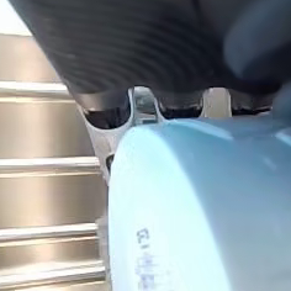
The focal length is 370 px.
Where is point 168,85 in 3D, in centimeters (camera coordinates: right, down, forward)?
(0.6, -1.5, 9.3)

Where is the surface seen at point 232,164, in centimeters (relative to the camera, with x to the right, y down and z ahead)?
(1.5, 0.3, 6.5)

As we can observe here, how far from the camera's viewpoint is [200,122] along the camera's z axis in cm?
7.2

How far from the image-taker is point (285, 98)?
0.221 ft

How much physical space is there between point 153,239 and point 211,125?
1.03 inches

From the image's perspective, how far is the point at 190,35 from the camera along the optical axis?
0.251 ft

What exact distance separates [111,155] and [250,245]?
0.079 meters

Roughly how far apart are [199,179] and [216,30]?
1.17 inches

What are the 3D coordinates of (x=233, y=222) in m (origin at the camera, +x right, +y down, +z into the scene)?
(0.014, 0.012, 0.059)

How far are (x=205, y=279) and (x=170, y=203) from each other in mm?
15

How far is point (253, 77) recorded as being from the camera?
7.2 cm

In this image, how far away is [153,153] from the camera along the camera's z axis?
0.245 feet

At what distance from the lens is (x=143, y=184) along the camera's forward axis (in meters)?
0.080

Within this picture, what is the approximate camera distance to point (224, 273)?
5.6 cm

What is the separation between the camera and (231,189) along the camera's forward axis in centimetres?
6.2

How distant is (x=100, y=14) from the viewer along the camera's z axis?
0.078m
